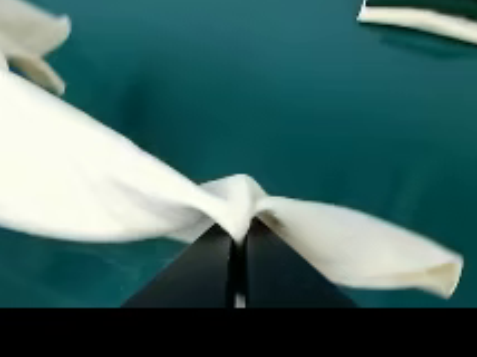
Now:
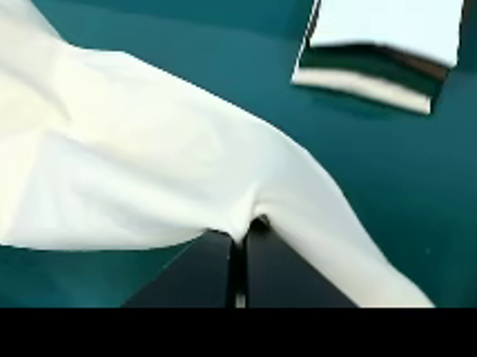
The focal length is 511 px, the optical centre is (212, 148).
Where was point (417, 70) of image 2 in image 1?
out of view
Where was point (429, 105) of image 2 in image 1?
out of view
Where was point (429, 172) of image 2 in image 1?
out of view
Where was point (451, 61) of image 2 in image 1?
out of view
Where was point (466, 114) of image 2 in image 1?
out of view
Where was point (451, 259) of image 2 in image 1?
out of view
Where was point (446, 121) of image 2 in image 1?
out of view
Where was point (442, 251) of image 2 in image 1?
out of view
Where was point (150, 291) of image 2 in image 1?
on the gripper
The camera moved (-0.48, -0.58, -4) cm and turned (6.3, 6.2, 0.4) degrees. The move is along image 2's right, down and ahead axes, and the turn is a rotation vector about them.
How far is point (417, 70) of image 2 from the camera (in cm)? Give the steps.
Same point in image 1: out of view, so can't triangulate
Estimated depth ≈ 62.6 cm
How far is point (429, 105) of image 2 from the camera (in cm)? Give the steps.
Same point in image 1: out of view, so can't triangulate
Estimated depth ≈ 63.7 cm
